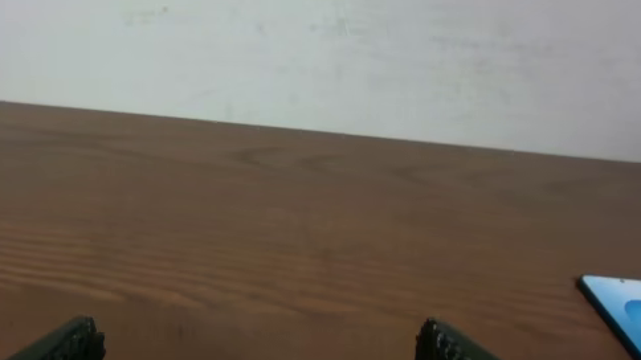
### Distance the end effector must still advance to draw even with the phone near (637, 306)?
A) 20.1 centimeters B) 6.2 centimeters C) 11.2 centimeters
A

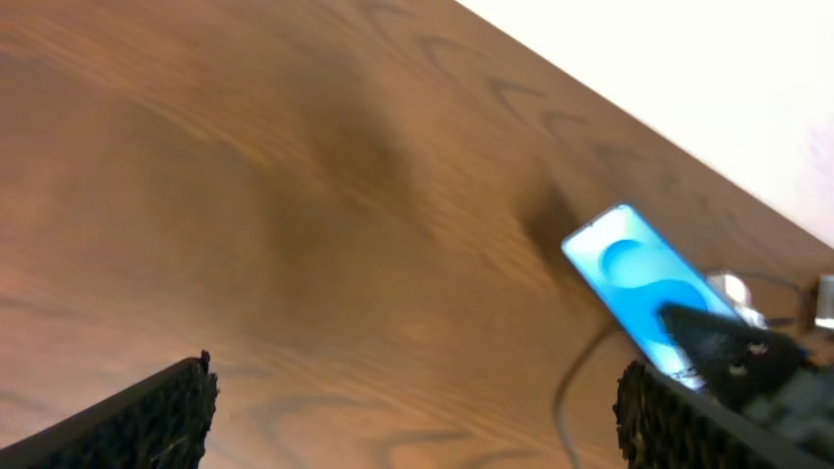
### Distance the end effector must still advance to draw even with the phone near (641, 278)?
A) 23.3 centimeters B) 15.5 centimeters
A

